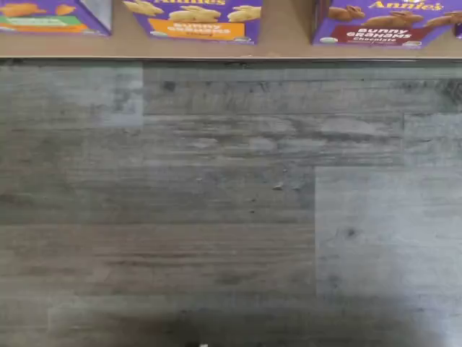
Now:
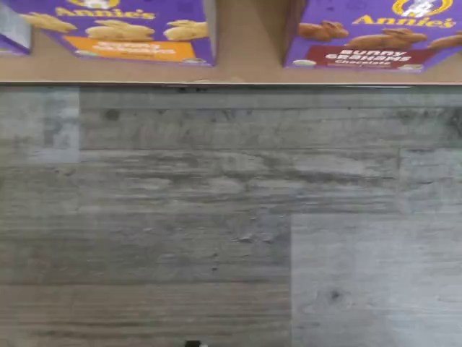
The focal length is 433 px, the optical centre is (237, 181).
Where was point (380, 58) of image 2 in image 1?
[388, 35]
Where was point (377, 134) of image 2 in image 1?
[385, 101]
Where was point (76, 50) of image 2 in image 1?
[151, 31]
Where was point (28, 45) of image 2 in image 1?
[110, 28]
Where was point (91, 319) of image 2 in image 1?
[153, 251]
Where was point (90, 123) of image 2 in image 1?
[152, 93]
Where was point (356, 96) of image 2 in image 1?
[368, 70]
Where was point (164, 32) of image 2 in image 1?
[228, 15]
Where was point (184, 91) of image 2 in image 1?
[229, 66]
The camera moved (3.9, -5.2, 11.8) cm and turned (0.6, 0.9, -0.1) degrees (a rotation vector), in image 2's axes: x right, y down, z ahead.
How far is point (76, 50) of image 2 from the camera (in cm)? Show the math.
In image 1: (151, 31)
Lens distortion: small
Without the rotation = (151, 31) rotated by (-0.6, -0.9, 0.1) degrees = (144, 35)
Parallax in x = 144 − 76 = 68 px
Pixels from centre = 144 − 237 = -93 px
Depth = (focal length × move right − pixels from centre × move ahead) ÷ parallax = (433 × 3.9 − (-93) × 11.8) ÷ 68 = (1688.7 − (-1097.4)) ÷ 68 = 2786.1 ÷ 68 = 41.0 cm
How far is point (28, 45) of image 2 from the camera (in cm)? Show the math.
In image 1: (110, 28)
Lens distortion: small
Without the rotation = (110, 28) rotated by (-0.6, -0.9, 0.1) degrees = (103, 32)
Parallax in x = 103 − 28 = 75 px
Pixels from centre = 103 − 237 = -134 px
Depth = (focal length × move right − pixels from centre × move ahead) ÷ parallax = (433 × 3.9 − (-134) × 11.8) ÷ 75 = (1688.7 − (-1581.2)) ÷ 75 = 3269.9 ÷ 75 = 43.6 cm
